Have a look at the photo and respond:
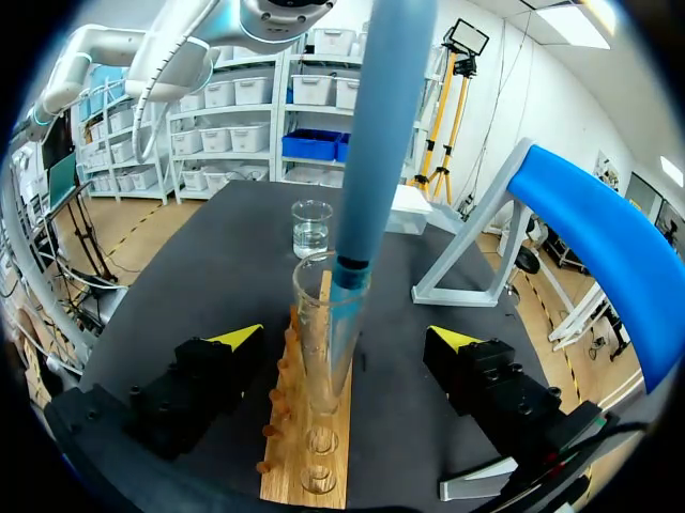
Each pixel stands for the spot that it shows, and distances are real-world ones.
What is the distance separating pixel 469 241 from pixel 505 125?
2.58 meters

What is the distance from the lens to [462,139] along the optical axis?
6.281 feet

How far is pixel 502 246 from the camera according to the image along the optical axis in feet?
6.15

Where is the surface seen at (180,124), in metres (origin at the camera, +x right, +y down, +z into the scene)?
(-1.915, -1.442, 1.758)

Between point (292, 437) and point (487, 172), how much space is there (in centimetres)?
277.7

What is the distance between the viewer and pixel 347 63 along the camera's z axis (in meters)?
1.27

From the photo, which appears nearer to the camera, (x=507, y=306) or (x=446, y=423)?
(x=446, y=423)

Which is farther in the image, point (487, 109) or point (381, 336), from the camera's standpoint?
point (487, 109)

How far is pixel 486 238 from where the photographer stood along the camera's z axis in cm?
216.5

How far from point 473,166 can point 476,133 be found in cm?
38.3

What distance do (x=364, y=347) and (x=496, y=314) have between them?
244mm

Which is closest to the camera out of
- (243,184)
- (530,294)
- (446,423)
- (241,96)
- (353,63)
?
(446,423)

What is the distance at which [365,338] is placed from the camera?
271mm

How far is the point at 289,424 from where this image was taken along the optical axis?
0.518 ft

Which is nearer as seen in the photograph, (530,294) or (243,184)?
(243,184)

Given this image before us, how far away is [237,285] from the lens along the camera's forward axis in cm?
30.6

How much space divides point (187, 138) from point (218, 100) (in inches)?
17.96

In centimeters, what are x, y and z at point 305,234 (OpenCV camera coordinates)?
(-6.3, -2.3, 33.9)

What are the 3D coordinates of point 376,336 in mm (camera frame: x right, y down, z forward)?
(37, 111, 274)

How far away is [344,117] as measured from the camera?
6.184 feet

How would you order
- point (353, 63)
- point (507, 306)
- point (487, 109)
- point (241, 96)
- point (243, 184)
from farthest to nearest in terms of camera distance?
point (487, 109) > point (241, 96) > point (353, 63) > point (243, 184) > point (507, 306)

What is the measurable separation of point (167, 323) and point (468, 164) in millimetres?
2625

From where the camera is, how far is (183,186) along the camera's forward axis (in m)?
1.99
